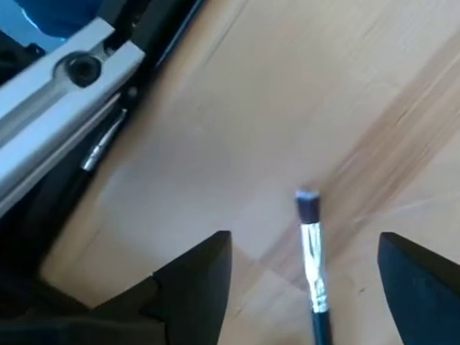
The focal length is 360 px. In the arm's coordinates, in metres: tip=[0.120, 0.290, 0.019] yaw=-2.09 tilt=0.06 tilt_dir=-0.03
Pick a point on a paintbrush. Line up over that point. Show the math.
Paintbrush: pixel (310, 249)
Spot straight below the gripper: (305, 213)
Offset right in the picture ≈ 0.003 m
Offset up in the picture ≈ -0.017 m
Picture right, in the arm's axes = (cos(yaw), sin(yaw)) = (cos(-2.09), sin(-2.09)) = (-0.496, -0.868)
Picture up, in the arm's axes = (-sin(yaw), cos(yaw)) = (0.868, -0.496)
Move = offset right × picture right + offset up × picture up = 0.003 × (-0.496, -0.868) + (-0.017) × (0.868, -0.496) = (-0.016, 0.006) m
Target = tip + move = (0.120, 0.290) + (-0.016, 0.006) = (0.104, 0.296) m
Distance to move = √((-0.016)² + 0.006²) = 0.017 m
Lined up already (within 0.02 m)? 0.017 < 0.02, so yes
